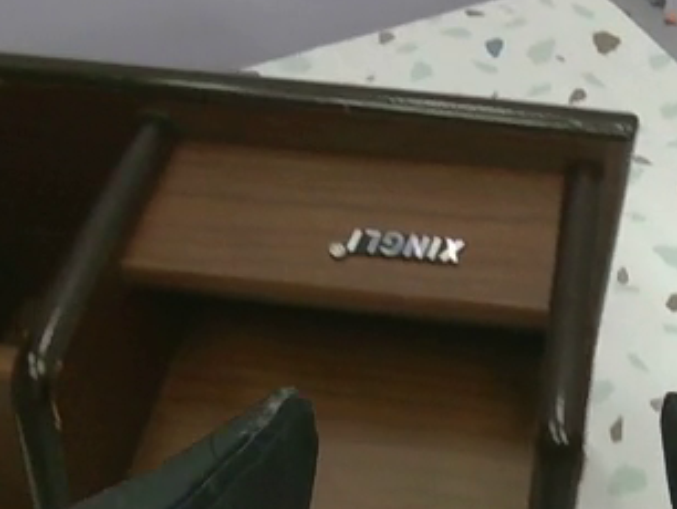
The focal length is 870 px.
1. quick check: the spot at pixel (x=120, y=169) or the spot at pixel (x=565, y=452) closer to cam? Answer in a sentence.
Depth-wise, of the spot at pixel (x=120, y=169) and the spot at pixel (x=565, y=452), the nearer is the spot at pixel (x=565, y=452).
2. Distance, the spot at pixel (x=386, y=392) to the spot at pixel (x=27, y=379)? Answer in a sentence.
The spot at pixel (x=386, y=392) and the spot at pixel (x=27, y=379) sit about 79 mm from each other.
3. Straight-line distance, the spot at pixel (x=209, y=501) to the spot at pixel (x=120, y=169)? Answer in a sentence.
The spot at pixel (x=120, y=169) lies at a distance from the spot at pixel (x=209, y=501) of about 120 mm.
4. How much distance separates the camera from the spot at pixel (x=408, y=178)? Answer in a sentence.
As far as I can tell, the spot at pixel (x=408, y=178) is 202 mm from the camera.
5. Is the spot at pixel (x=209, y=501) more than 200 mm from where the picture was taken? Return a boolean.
False
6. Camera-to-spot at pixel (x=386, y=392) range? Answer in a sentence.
The spot at pixel (x=386, y=392) is at a depth of 213 mm.
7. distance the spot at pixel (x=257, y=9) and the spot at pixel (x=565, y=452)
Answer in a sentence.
The direct distance between the spot at pixel (x=257, y=9) and the spot at pixel (x=565, y=452) works out to 374 mm.
